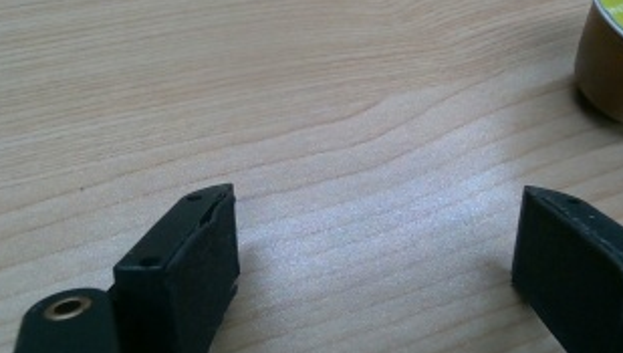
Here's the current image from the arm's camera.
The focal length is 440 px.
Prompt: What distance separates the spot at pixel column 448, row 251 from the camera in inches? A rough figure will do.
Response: 4 in

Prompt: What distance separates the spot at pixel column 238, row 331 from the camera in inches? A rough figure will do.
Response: 4 in

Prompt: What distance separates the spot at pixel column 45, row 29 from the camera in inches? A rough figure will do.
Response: 6 in

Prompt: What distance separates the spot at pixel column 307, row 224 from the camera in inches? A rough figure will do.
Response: 5 in

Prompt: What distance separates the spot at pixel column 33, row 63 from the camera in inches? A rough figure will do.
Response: 6 in

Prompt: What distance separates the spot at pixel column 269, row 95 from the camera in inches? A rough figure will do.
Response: 5 in

